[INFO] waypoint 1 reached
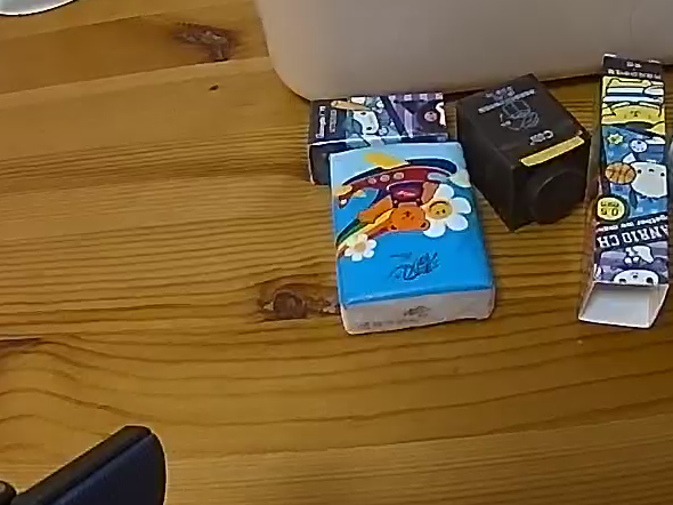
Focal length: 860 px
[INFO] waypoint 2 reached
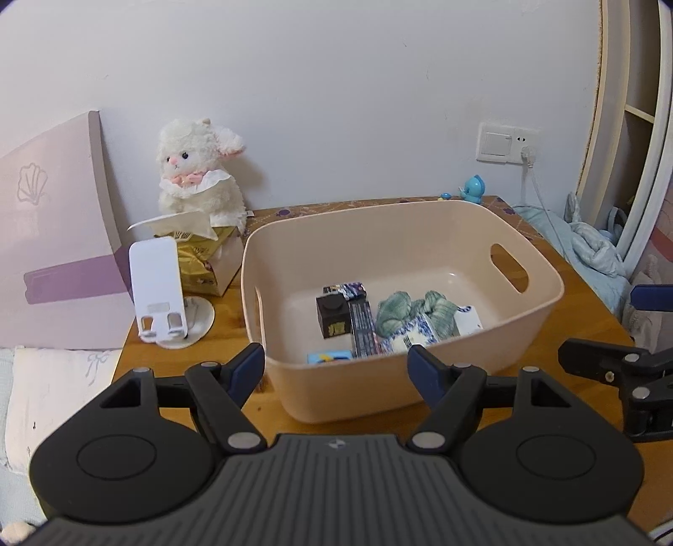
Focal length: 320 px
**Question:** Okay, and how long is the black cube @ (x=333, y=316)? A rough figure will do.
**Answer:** About 5 centimeters

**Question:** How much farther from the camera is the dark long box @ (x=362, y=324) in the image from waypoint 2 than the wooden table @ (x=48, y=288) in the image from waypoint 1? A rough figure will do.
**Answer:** 6 centimeters

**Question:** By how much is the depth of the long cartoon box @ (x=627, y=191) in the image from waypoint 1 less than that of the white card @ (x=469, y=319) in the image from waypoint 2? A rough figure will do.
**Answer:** 5 centimeters

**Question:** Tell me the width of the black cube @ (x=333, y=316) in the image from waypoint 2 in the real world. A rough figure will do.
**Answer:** About 4 centimeters

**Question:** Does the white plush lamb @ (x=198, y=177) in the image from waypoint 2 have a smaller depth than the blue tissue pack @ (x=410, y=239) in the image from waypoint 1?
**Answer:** Nope

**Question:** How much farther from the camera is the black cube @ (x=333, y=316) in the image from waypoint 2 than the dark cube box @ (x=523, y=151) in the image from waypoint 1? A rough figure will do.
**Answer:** 6 centimeters

